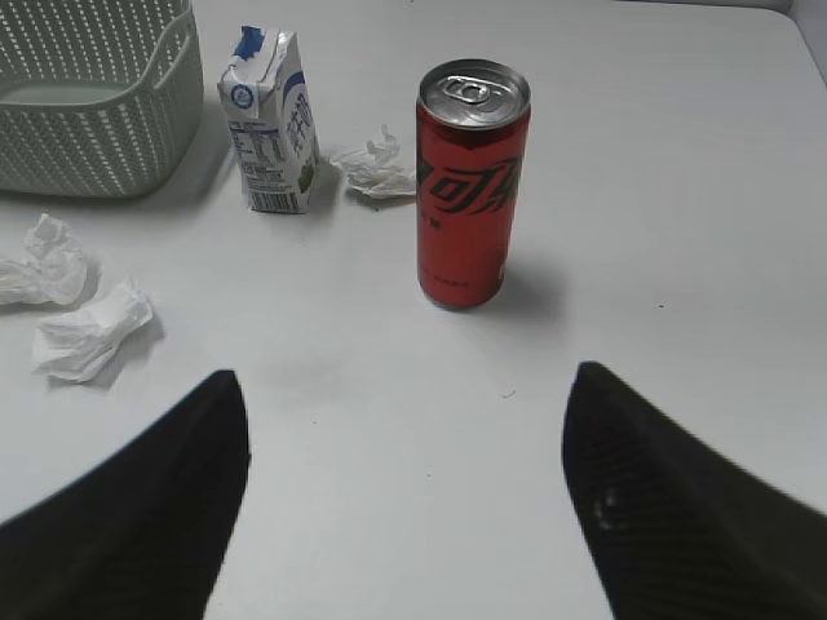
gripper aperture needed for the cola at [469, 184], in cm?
5.4 cm
